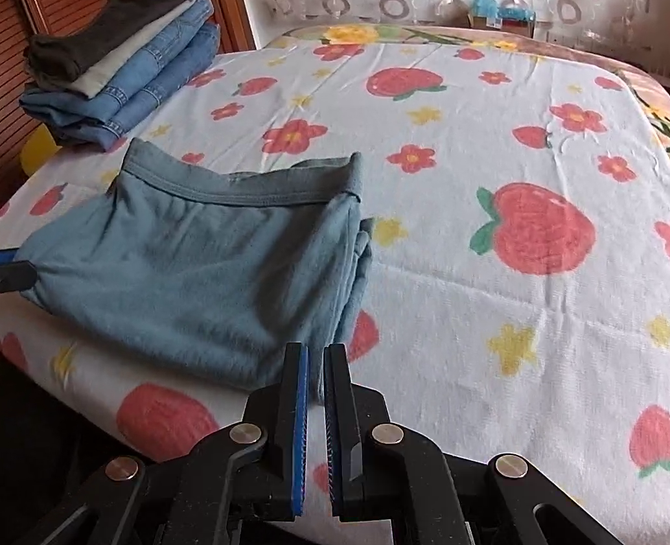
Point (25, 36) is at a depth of 63 centimetres.
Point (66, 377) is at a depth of 22 centimetres.
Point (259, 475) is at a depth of 7 centimetres.
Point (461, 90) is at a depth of 36 centimetres.
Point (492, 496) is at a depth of 7 centimetres.
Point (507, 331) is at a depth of 20 centimetres.
